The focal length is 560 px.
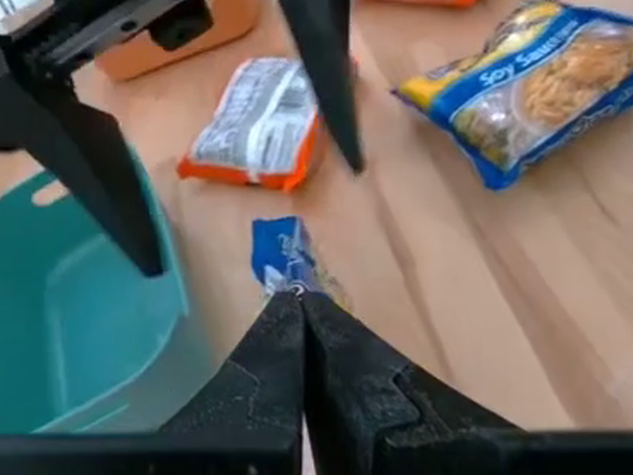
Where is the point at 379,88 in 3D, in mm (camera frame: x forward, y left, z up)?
(447, -49, 119)

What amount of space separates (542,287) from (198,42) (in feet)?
1.331

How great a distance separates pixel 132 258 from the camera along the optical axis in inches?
6.65

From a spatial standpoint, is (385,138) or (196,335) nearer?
(196,335)

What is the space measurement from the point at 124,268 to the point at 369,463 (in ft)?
1.291

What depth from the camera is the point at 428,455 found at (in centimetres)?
4.9

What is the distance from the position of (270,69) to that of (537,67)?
208 mm

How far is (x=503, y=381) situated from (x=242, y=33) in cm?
41.2

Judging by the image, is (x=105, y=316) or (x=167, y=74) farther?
(x=167, y=74)

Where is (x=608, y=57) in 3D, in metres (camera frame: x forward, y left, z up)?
(0.342, -0.168, 0.105)

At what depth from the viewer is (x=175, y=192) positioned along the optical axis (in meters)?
0.457

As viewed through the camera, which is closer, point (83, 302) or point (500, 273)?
point (500, 273)

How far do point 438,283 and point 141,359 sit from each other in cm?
20.2

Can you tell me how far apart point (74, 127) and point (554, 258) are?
26.5cm

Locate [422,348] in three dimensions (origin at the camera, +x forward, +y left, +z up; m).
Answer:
(0.320, -0.058, -0.062)

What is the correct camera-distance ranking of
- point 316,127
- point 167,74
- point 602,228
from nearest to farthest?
point 602,228 → point 316,127 → point 167,74

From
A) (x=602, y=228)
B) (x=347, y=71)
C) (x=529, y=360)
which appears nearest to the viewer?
(x=347, y=71)

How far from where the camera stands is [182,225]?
1.421ft

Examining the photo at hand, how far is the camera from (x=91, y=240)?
1.454ft

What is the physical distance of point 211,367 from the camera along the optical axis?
1.132 ft

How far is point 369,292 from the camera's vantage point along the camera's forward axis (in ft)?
1.148

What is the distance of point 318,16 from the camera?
0.496 feet

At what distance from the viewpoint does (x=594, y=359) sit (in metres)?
0.292
